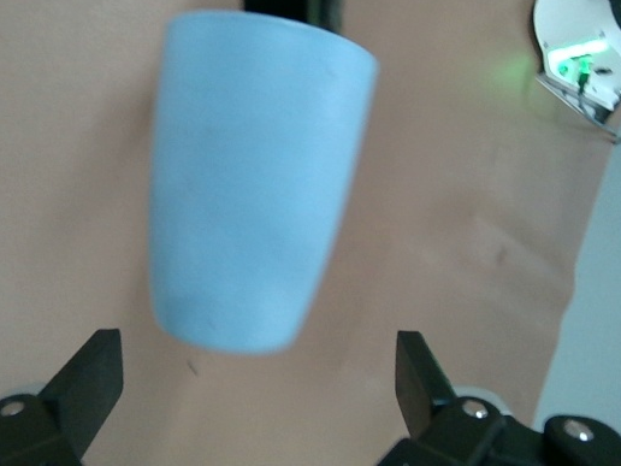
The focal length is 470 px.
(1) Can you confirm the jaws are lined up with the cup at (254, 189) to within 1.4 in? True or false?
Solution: false
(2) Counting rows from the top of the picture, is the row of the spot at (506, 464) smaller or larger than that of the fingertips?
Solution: larger
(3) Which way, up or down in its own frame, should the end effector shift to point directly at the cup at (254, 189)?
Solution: up
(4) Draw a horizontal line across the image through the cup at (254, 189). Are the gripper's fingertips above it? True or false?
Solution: false
